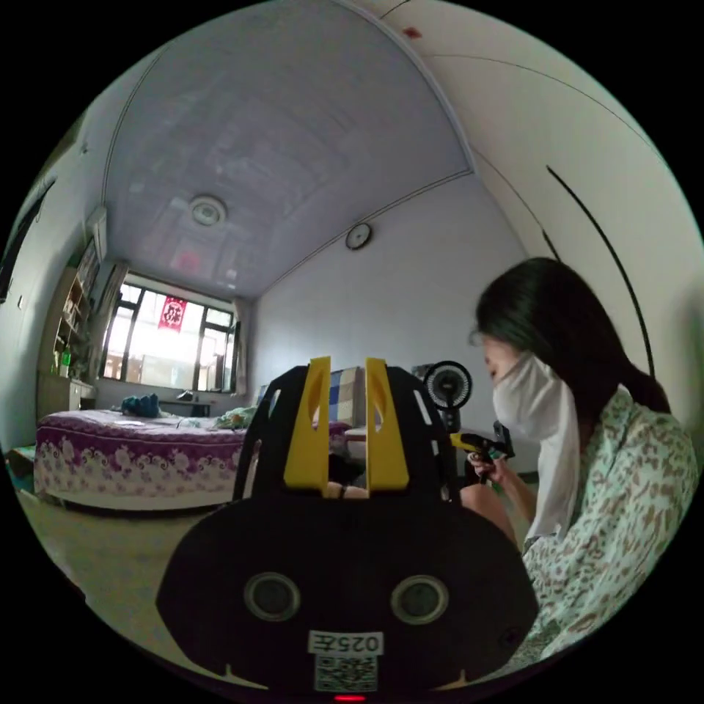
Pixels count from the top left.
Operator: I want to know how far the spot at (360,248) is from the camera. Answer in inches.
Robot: 93.4
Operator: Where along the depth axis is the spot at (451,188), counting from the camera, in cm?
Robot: 169.8
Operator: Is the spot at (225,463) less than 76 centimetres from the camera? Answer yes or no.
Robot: no
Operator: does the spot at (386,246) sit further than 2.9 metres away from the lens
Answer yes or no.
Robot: no
